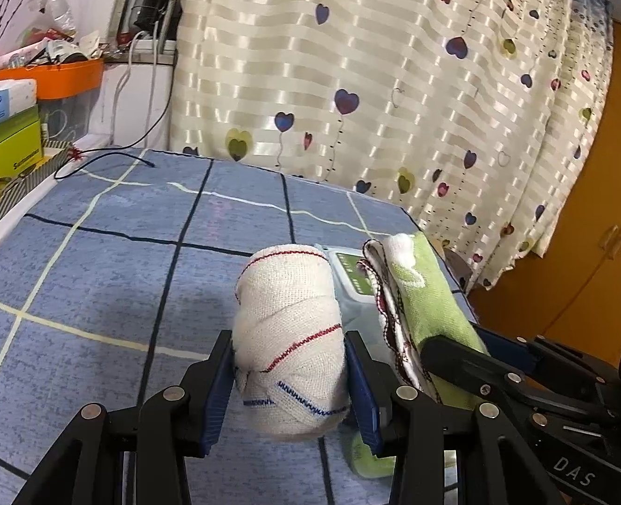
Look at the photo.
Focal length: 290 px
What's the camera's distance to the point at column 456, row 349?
about 11 cm
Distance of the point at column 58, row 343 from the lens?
about 19 cm
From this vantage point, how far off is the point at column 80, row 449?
about 4 cm
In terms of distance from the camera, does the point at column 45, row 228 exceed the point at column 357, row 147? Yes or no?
no
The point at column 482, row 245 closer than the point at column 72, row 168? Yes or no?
no
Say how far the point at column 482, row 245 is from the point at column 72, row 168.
about 126 cm
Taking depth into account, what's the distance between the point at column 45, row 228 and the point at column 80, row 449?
about 39 cm
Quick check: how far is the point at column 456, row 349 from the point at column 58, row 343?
about 32 cm
